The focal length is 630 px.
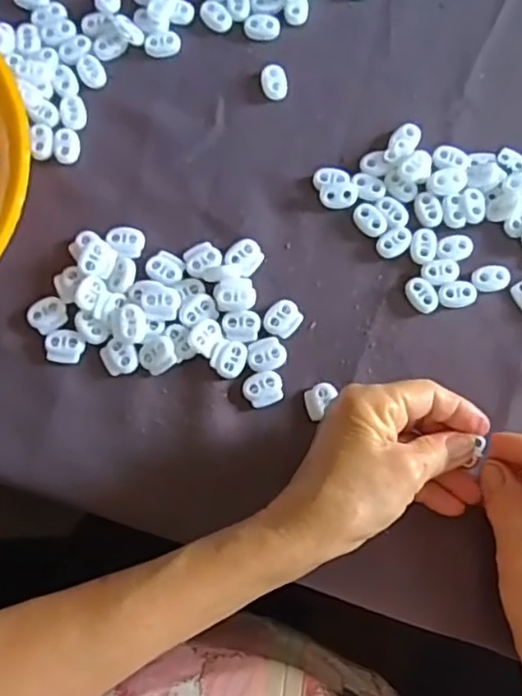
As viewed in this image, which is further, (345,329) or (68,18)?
(68,18)

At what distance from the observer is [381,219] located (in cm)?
39.5

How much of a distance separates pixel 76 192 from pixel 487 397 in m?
0.277

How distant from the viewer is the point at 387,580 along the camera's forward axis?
1.112 ft

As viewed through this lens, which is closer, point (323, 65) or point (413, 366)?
point (413, 366)

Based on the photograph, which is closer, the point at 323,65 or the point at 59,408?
the point at 59,408

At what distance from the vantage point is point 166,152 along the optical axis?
16.54 inches

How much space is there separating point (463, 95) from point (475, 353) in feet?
0.576

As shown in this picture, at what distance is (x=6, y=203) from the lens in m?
0.375

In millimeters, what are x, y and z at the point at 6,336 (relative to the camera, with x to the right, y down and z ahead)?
(-147, -5, 387)

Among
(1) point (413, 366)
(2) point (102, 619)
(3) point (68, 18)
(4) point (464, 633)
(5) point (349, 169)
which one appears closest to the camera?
(2) point (102, 619)

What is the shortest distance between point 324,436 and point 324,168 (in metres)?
0.184

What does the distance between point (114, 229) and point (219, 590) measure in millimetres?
225

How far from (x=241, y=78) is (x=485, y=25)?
16.7cm

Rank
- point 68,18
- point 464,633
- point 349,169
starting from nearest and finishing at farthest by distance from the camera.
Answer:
point 464,633 < point 349,169 < point 68,18

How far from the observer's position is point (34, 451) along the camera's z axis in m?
0.358

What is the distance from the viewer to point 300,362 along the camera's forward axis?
0.370 meters

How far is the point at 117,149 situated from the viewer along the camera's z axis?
423mm

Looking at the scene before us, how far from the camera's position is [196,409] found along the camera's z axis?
1.196ft

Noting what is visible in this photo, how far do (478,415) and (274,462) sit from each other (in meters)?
0.114

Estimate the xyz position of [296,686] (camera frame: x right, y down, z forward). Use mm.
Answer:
(18, 176, 310)

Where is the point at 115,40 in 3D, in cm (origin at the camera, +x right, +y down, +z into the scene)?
(-9.2, -19.4, 44.3)

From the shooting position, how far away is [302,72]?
0.434 meters
